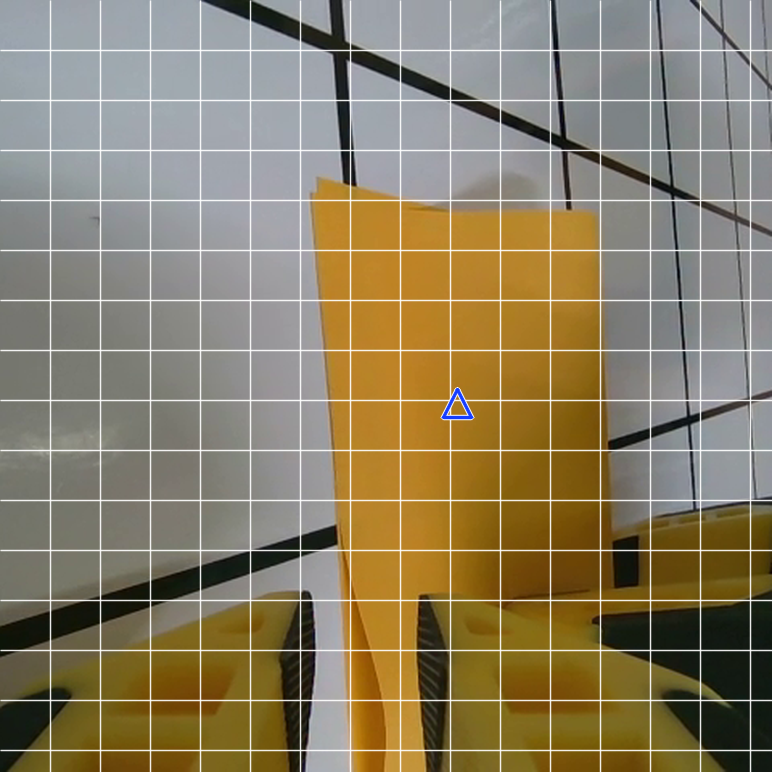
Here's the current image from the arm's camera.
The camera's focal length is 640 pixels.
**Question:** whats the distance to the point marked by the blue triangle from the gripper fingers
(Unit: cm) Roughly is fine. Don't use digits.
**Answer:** seven centimetres

